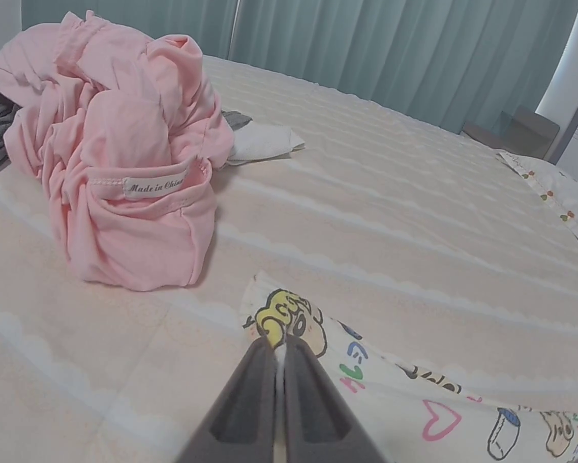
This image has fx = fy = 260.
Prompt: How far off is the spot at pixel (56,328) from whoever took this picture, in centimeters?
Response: The camera is 12.2 cm from the spot at pixel (56,328).

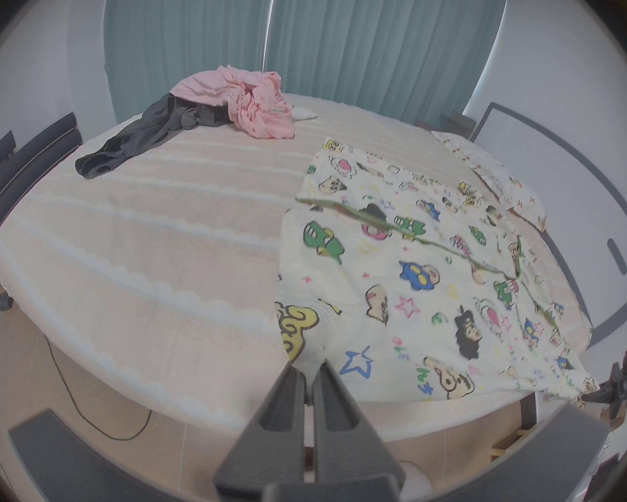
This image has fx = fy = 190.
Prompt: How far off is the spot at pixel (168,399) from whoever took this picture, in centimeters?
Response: The camera is 8.4 cm from the spot at pixel (168,399).

